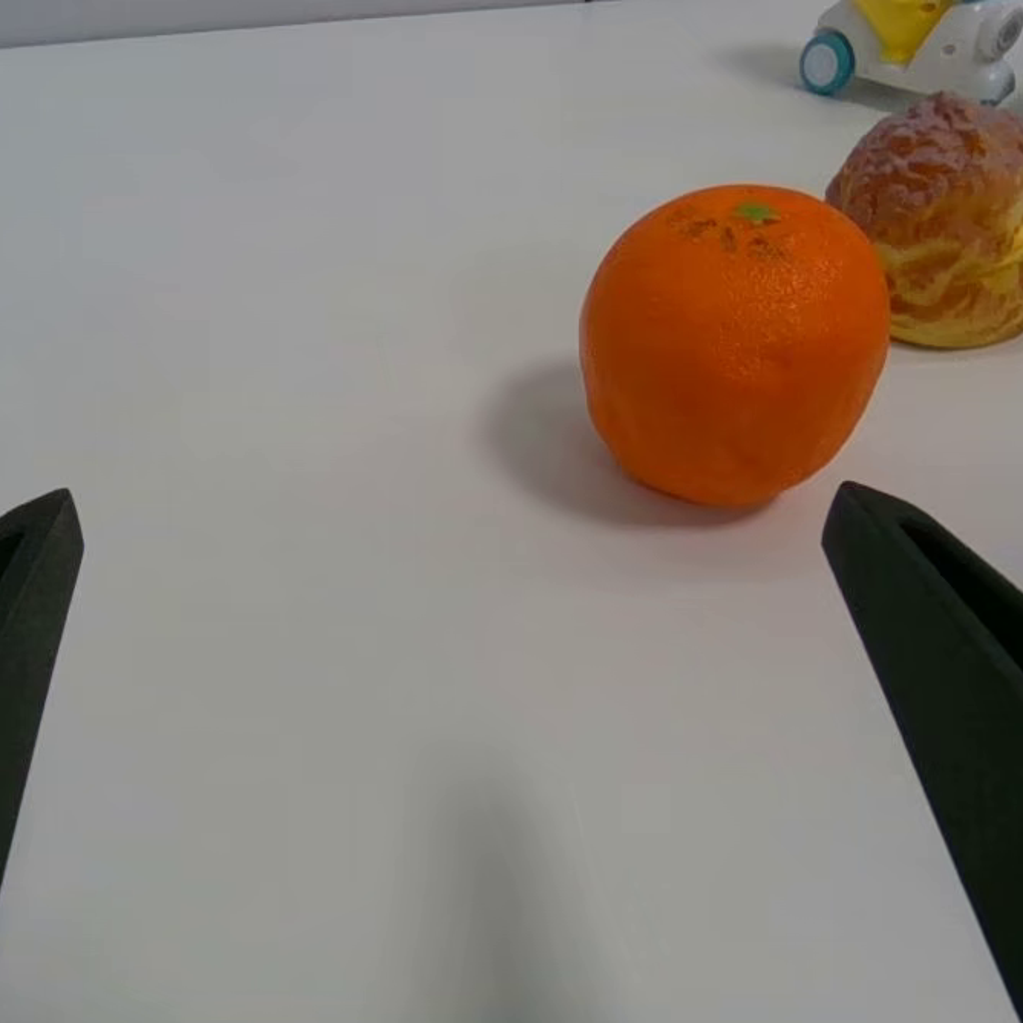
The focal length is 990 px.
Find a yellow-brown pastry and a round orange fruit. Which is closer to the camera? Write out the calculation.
Yellow-brown pastry: pixel (951, 189), depth ≈ 28.2 cm
Round orange fruit: pixel (734, 311), depth ≈ 21.5 cm
Compare the depths: 21.5 < 28.2
Answer: round orange fruit
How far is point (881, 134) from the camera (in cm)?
30.1
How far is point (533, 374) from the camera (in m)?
0.315
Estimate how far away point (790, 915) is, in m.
0.183
